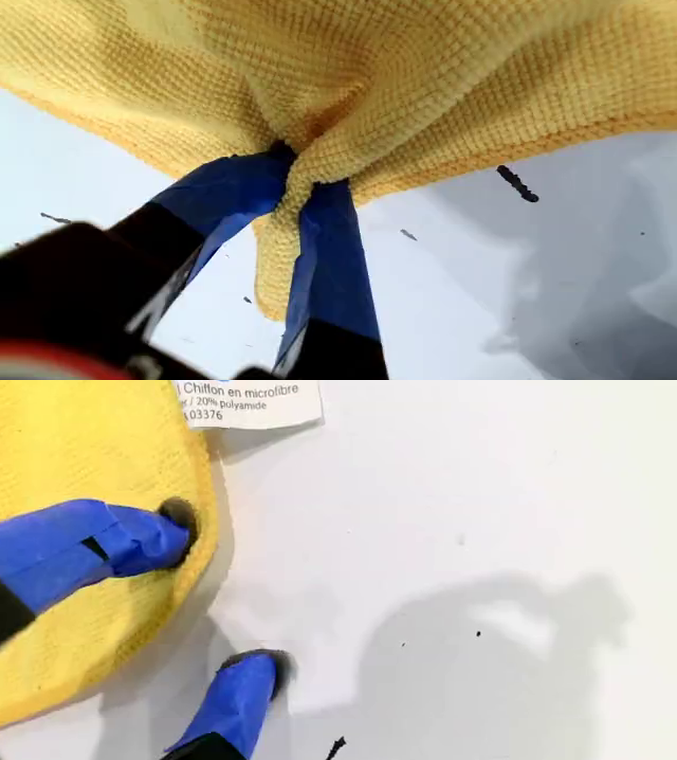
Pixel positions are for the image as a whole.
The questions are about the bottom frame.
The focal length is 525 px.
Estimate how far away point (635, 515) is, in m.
0.12
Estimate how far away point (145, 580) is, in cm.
15.6
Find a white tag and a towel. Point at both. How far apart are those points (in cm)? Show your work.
White tag: pixel (240, 383), depth ~ 14.3 cm
Towel: pixel (49, 428), depth ~ 16.5 cm
Difference across the image ~ 6.3 cm
Depth difference = 16.5 - 14.3 = 2.2 cm
Distance = sqrt(difference across the image**2 + depth difference**2) = sqrt(6.3**2 + 2.2**2) = 6.7 cm
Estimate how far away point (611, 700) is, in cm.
12.9
